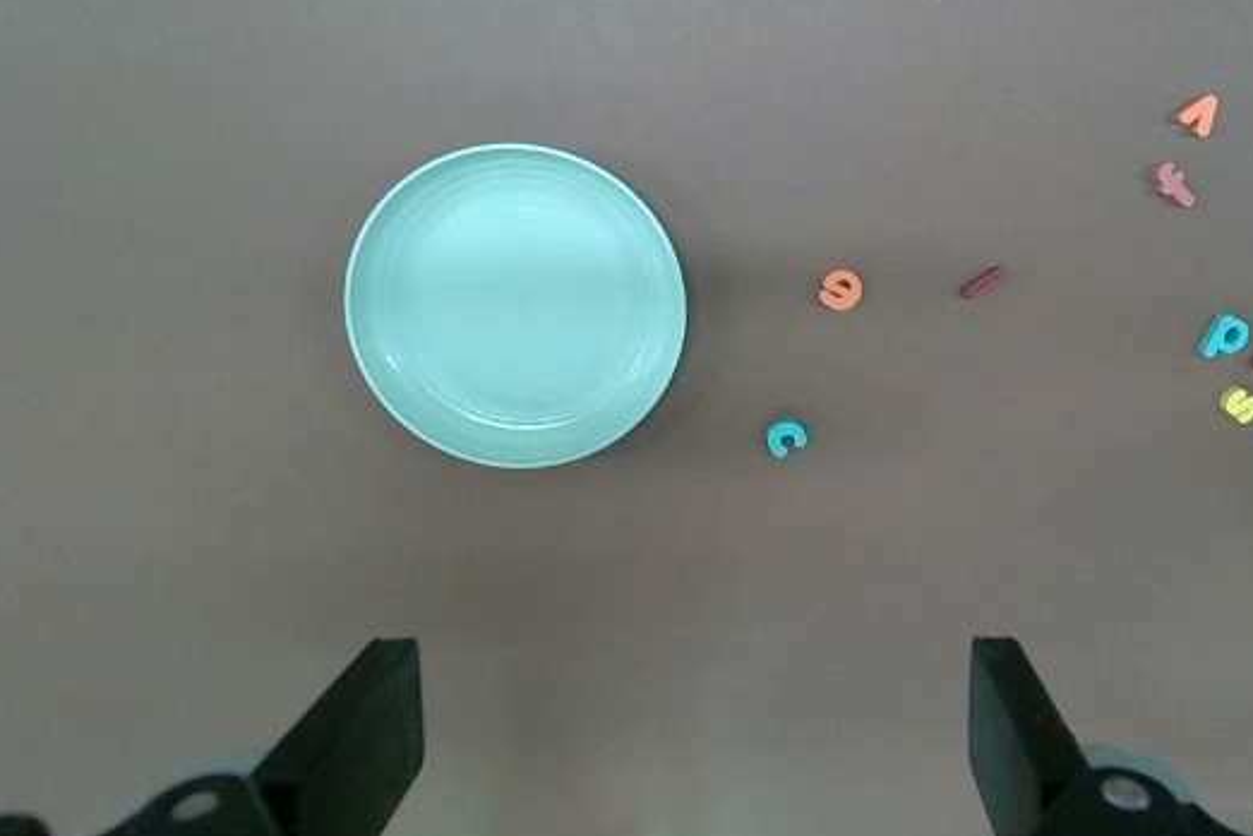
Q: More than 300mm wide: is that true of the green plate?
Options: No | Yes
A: No
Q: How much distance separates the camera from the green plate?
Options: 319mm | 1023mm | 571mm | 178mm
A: 571mm
